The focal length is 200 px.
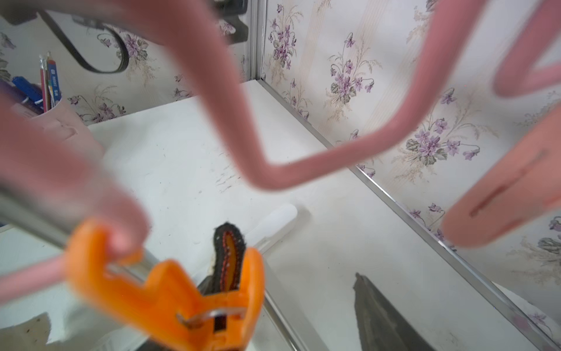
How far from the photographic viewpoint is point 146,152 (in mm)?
412

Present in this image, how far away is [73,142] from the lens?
0.330 m

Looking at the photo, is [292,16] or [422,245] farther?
[292,16]

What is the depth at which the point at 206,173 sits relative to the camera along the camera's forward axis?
403 millimetres

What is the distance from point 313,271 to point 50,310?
1.164ft

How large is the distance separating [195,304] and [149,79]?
2.020 ft

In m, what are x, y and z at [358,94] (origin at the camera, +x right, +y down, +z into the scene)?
(0.178, -0.175, 0.460)

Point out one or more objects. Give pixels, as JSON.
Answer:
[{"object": "orange clip", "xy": [170, 297]}]

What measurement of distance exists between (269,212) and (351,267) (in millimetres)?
168

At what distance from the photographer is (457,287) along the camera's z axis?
13.52 inches

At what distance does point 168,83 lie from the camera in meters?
0.553

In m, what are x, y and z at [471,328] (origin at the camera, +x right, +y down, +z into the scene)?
(0.297, 0.227, 0.309)

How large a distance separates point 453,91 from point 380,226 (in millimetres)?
253

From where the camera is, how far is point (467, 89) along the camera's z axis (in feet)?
1.051

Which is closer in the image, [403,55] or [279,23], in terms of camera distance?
[403,55]

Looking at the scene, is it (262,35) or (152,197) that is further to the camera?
(262,35)

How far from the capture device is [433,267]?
35.9 centimetres

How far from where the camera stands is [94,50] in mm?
422
